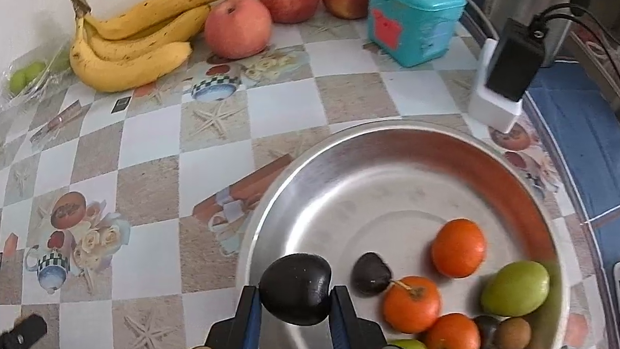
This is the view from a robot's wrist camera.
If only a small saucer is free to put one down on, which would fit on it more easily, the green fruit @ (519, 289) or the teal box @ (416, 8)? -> The green fruit.
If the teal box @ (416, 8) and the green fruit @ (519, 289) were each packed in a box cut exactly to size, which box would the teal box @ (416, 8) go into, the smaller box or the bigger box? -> The bigger box.
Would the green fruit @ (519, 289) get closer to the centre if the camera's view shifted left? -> No.
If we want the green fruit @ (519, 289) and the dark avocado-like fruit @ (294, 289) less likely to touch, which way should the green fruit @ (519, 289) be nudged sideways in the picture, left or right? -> Right.
